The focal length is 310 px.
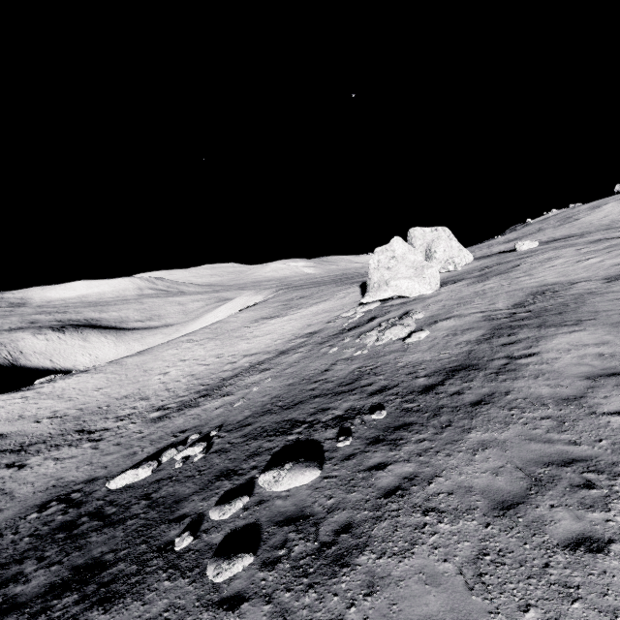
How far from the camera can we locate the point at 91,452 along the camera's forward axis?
1986cm

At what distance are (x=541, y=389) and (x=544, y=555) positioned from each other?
540 centimetres

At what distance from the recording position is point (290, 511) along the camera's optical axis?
297 inches

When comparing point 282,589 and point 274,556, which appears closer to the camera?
point 282,589

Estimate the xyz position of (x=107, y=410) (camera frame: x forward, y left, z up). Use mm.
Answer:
(28953, 18955, -9365)

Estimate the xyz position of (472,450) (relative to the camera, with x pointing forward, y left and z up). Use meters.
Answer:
(7.36, -3.85, -3.34)

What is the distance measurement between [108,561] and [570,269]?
92.6 ft

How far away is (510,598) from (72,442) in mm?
28522

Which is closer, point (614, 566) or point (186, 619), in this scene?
point (614, 566)

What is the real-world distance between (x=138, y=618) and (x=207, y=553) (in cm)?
154

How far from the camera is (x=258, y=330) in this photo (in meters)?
40.3

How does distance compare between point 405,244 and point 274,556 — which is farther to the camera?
point 405,244

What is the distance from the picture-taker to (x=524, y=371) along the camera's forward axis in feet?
33.3

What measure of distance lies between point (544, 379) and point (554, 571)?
630 cm

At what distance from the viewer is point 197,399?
24031 millimetres

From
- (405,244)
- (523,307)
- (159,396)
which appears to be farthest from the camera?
(405,244)

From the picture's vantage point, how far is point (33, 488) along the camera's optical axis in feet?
54.9

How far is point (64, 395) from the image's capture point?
34688mm

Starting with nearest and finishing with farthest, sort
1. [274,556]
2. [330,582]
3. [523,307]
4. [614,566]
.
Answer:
[614,566]
[330,582]
[274,556]
[523,307]

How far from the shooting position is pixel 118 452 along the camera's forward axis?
1827 cm

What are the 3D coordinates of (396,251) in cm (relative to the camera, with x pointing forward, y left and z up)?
(3139, -878, 593)

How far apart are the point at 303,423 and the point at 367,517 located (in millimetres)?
6094

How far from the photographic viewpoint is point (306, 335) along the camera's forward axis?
1192 inches
